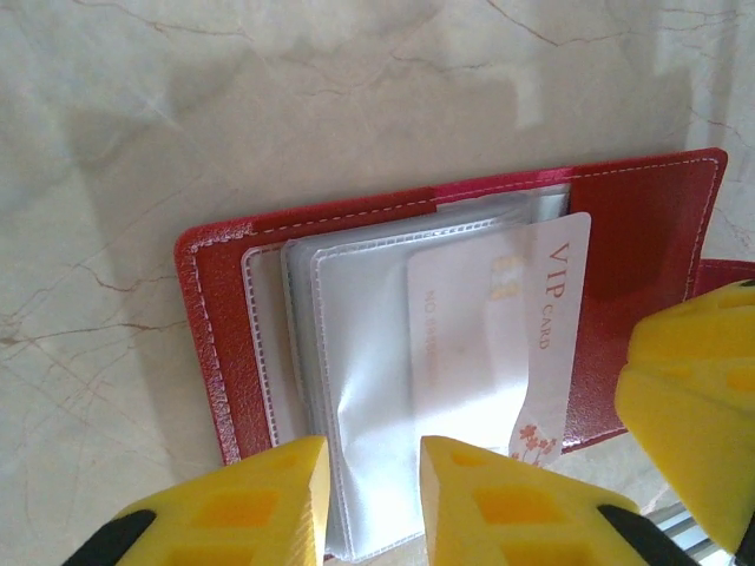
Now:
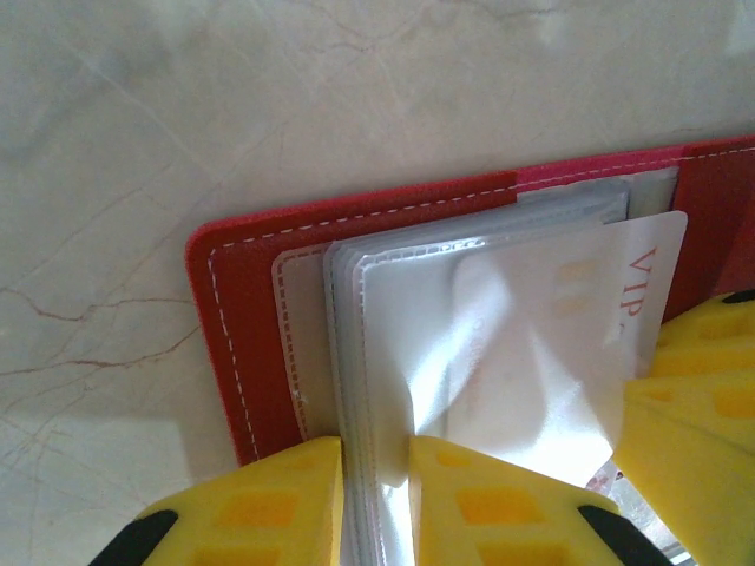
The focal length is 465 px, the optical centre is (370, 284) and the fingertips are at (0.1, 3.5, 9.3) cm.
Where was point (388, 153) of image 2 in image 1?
[361, 169]
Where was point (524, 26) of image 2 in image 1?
[460, 77]
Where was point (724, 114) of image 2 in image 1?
[624, 141]
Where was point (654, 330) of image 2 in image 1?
[576, 309]
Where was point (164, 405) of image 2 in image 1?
[186, 364]
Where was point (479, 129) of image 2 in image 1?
[430, 151]
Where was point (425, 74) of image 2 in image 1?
[388, 111]
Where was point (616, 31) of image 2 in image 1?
[532, 80]
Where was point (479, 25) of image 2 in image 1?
[426, 76]
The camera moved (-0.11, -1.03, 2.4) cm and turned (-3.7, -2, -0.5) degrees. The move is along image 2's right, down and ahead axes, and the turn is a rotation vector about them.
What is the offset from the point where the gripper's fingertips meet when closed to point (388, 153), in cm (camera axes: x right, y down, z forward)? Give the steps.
In image 1: (361, 169)
Lens distortion: small
Without the rotation = (361, 169) rotated by (3.7, 2, 0.5) degrees = (378, 137)
Parallax in y = 137 - 153 = -16 px
Pixels from centre = 137 - 284 = -147 px
Depth = (focal length * move down - pixels from centre * move ahead) / parallax = (465 * (-1.03) - (-147) * 2.4) / (-16) = (-478.95 - (-352.8)) / (-16) = -126.15 / (-16) = 7.9 cm
Right of the camera = (x - centre x) * depth / focal length = (388 - 370) * 7.9 / 465 = 0.3 cm
Down from the camera = (y - centre y) * depth / focal length = (153 - 284) * 7.9 / 465 = -2.2 cm
From the fingertips = (right, down, depth) - fingertips = (0.3, -2.2, 7.9) - (0.1, 3.5, 9.3) = (0.2, -5.7, -1.4) cm
Would the fingertips close on that exact spot? no
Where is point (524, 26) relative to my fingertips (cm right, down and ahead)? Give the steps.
In image 1: (460, 77)
Lens distortion: small
Without the rotation = (460, 77) rotated by (3.7, 2, 0.5) degrees = (482, 39)
Parallax in x = 482 - 524 = -42 px
Pixels from centre = 482 - 370 = 112 px
Depth = (focal length * move right - pixels from centre * move ahead) / parallax = (465 * (-0.11) - 112 * 2.4) / (-42) = (-51.15 - 268.8) / (-42) = -319.95 / (-42) = 7.6 cm
Right of the camera = (x - centre x) * depth / focal length = (524 - 370) * 7.6 / 465 = 2.5 cm
Down from the camera = (y - centre y) * depth / focal length = (26 - 284) * 7.6 / 465 = -4.2 cm
From the fingertips = (right, down, depth) - fingertips = (2.5, -4.2, 7.6) - (0.1, 3.5, 9.3) = (2.4, -7.7, -1.7) cm
Would the fingertips close on that exact spot? no
